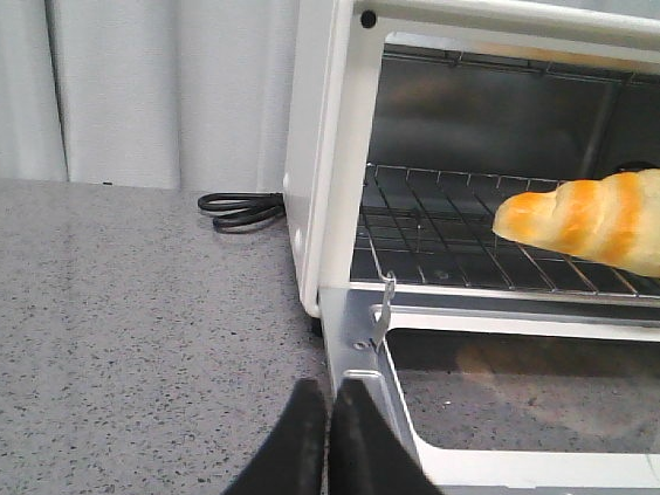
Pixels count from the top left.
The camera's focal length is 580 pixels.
gripper to the bread: go left or go right? Tell me briefly.
Looks like right.
What is the forward (approach-axis) distance from the jaw tips to the bread in inches? Tell me briefly.
Roughly 7.7 inches.
